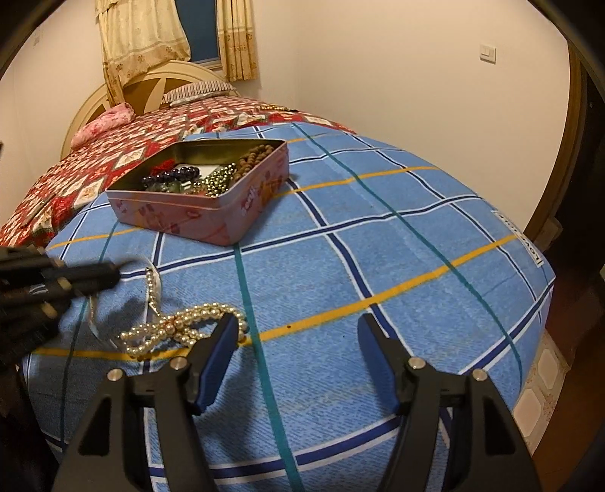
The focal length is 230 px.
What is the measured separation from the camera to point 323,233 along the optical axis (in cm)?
19.5

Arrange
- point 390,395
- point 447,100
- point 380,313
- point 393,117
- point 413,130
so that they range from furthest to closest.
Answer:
point 393,117 → point 413,130 → point 447,100 → point 380,313 → point 390,395

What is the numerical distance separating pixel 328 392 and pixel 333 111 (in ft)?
6.583

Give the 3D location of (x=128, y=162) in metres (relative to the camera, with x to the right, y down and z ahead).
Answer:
(-0.390, -0.224, 0.406)

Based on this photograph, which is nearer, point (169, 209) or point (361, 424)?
point (361, 424)

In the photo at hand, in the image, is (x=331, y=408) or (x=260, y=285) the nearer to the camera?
(x=331, y=408)

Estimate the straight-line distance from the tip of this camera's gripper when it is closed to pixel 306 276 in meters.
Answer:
0.041

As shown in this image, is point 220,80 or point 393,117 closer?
point 393,117

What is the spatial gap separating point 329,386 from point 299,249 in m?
0.107

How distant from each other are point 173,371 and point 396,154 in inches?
14.66

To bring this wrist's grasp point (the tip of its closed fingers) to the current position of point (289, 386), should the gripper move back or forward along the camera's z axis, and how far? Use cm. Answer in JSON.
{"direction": "back", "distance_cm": 2.3}

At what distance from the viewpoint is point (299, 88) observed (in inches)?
74.77

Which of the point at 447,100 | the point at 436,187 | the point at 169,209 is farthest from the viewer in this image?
the point at 447,100

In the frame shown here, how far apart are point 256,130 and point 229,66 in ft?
6.511

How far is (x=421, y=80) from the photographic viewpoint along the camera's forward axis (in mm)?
824

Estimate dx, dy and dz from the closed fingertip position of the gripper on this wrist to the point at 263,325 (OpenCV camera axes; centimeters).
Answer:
(-2.0, 0.4, 0.8)

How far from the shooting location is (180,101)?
1.356m

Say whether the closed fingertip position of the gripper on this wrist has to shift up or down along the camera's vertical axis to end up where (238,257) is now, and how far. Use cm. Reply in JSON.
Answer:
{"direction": "up", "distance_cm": 3.7}

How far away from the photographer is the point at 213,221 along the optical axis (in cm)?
17.5

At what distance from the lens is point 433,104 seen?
847mm

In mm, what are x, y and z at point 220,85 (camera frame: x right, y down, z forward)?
(-617, -1426, 1448)

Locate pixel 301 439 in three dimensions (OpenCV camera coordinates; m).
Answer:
(0.003, 0.082, 0.082)

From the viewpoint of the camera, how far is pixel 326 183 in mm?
257

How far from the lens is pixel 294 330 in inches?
5.26

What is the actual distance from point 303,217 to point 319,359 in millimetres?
131

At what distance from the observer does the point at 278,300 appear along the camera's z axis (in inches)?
5.89
